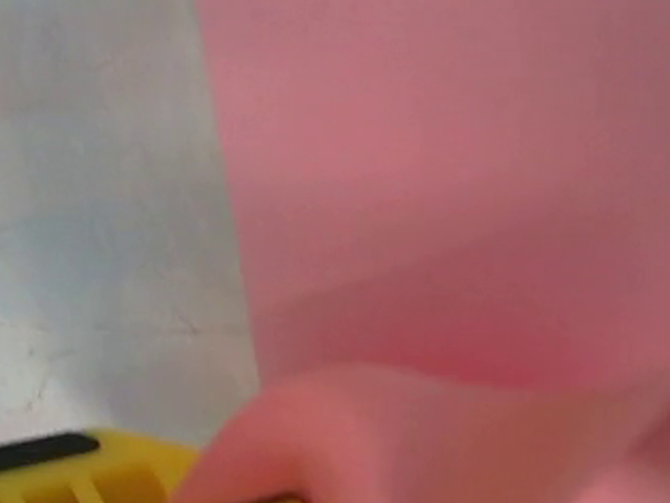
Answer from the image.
For the spot at column 339, row 287 and the spot at column 168, row 180, which is farther from the camera?
Answer:
spot at column 168, row 180
Under 5.9 cm from the camera, the spot at column 183, row 469?
Answer:
No.
The spot at column 388, row 266 is how far from the camera, in cm?
Answer:
12.2
Estimate the true distance between the spot at column 561, row 427 and the spot at column 341, row 352. Answer in cm.
Answer:
3.9
Okay, the spot at column 341, row 352 versus the spot at column 561, row 427: which one's closer to the camera?
Answer:
spot at column 561, row 427
